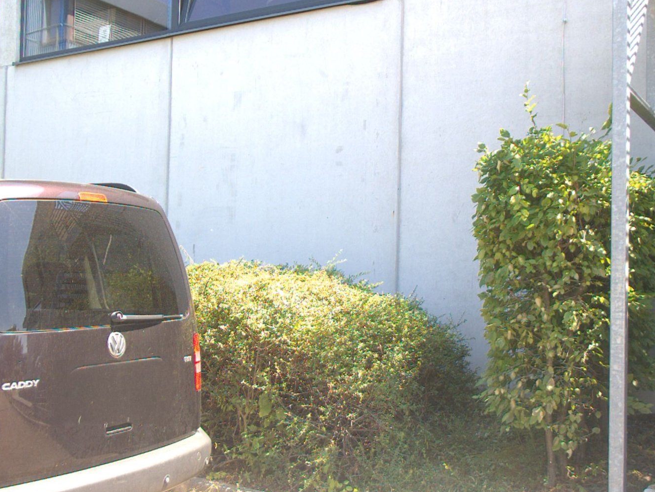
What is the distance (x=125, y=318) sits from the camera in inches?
150

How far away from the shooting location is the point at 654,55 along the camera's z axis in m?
5.26

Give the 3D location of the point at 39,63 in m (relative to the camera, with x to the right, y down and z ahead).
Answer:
(-3.58, -2.16, 9.85)

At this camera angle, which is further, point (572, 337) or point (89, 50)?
point (89, 50)

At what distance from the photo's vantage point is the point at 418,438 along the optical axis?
5097 millimetres

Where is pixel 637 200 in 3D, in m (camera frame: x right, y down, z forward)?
(1.95, -0.27, 5.11)

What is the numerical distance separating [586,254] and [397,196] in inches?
120

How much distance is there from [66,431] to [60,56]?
7479mm

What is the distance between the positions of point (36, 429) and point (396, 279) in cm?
450

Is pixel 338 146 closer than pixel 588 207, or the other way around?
pixel 588 207

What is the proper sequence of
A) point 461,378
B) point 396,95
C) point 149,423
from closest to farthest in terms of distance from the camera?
point 149,423
point 461,378
point 396,95

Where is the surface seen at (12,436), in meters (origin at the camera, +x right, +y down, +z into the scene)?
(-1.38, 0.80, 3.46)

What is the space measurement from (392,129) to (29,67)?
5.26 m

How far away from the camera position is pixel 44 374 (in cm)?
342

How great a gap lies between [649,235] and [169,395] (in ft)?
10.3

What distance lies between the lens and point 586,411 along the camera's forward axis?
5.12m

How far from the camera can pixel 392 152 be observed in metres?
7.48

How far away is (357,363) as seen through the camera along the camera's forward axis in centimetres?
508

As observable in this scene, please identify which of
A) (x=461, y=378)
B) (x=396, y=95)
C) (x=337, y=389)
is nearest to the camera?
(x=337, y=389)

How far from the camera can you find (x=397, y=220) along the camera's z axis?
7425 mm

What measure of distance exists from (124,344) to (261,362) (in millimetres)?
1486

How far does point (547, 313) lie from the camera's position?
4535 millimetres

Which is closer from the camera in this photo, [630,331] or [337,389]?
[630,331]
